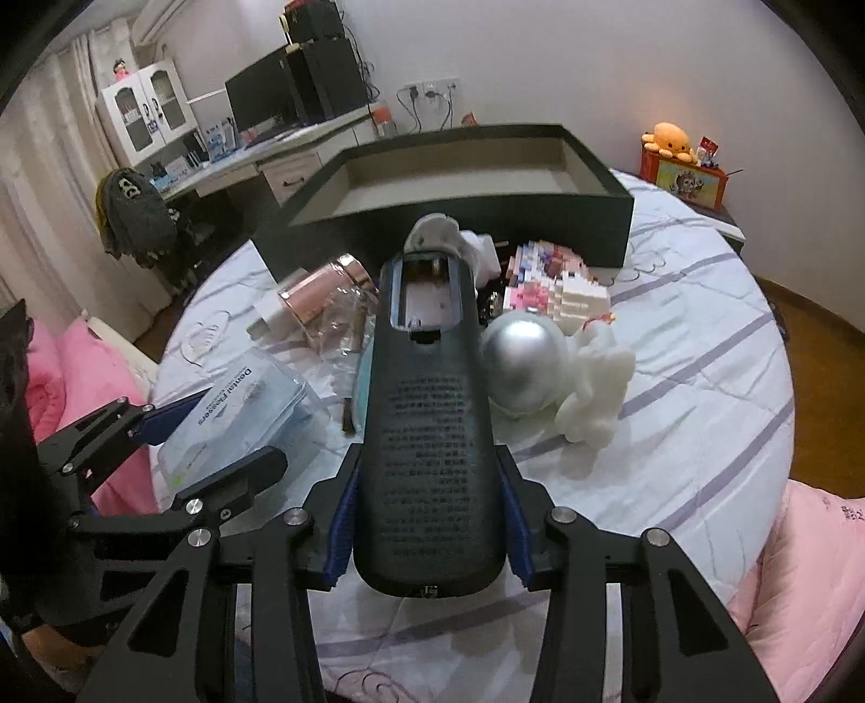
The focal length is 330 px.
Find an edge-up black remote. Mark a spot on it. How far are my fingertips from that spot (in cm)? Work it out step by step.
Where the fingertips would meet: at (429, 462), depth ≈ 12.9 cm
Edge-up black remote: at (431, 523), depth ≈ 8.9 cm
Forward = object depth - fingertip depth = 8.9 - 12.9 = -4.0 cm
Right of the fingertips ≈ 0.0 cm
Down from the fingertips ≈ 0.7 cm
Straight-line distance = √(forward² + right² + down²) = √((-4.0)² + 0.0² + 0.7²) = 4.1 cm
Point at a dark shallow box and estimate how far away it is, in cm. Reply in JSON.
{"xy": [518, 184], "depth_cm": 30.8}
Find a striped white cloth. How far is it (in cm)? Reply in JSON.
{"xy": [698, 457], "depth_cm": 11.4}
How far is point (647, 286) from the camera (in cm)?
18.6
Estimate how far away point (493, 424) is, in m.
0.15
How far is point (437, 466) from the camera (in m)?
0.10
